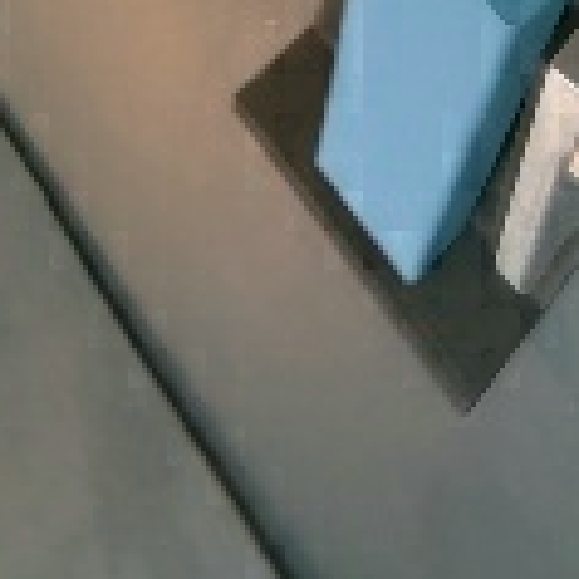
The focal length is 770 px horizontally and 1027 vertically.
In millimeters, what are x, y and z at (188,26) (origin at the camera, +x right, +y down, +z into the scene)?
(-45, -88, 335)

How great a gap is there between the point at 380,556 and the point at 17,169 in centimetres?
23.3

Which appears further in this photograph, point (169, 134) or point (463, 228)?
point (169, 134)

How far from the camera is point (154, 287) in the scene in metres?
0.37

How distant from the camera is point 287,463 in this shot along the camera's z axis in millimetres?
344

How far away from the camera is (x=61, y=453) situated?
35.8 centimetres

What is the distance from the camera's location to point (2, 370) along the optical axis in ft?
1.21

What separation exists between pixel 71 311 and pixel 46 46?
10.2 centimetres

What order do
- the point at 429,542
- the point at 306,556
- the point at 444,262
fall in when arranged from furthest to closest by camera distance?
the point at 306,556 → the point at 429,542 → the point at 444,262

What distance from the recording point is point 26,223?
38.9 cm

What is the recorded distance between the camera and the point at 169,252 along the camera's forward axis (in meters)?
0.36

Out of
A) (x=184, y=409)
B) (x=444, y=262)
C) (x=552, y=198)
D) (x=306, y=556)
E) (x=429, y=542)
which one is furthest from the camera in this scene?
(x=184, y=409)

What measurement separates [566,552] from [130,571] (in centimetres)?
18.2

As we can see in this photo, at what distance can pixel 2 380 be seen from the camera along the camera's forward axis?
0.37m

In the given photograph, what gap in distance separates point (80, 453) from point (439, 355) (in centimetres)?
18.1

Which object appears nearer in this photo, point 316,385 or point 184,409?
point 316,385

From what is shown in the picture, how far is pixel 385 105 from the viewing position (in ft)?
0.74

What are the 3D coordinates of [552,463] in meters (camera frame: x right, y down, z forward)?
(0.095, 0.047, 0.280)

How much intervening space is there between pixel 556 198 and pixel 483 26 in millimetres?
72

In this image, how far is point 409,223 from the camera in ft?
0.80

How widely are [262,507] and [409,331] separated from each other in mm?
126

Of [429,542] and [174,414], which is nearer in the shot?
[429,542]

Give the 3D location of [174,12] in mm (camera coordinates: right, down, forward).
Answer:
(-52, -94, 338)
